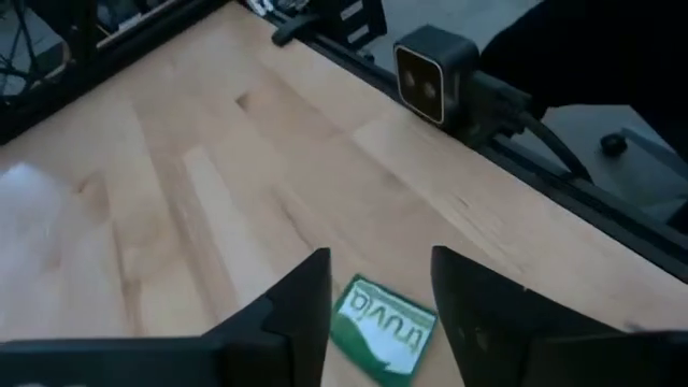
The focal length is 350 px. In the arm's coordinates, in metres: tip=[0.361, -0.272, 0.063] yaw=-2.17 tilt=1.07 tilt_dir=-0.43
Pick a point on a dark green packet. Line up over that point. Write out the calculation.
Dark green packet: pixel (378, 329)
Going straight down, the gripper lands at: (411, 330)
Error right in the picture ≈ -0.016 m
Error up in the picture ≈ 0.002 m
Picture right, in the arm's axes = (cos(yaw), sin(yaw)) = (cos(-2.17), sin(-2.17)) = (-0.564, -0.826)
Picture up, in the arm's axes = (-sin(yaw), cos(yaw)) = (0.826, -0.564)
Move = error right × picture right + error up × picture up = -0.016 × (-0.564, -0.826) + 0.002 × (0.826, -0.564) = (0.011, 0.012) m
Target = tip + move = (0.361, -0.272) + (0.011, 0.012) = (0.372, -0.260) m
Distance to move = √(0.011² + 0.012²) = 0.016 m
Already lined up (within 0.02 m)? 0.016 < 0.02, so yes
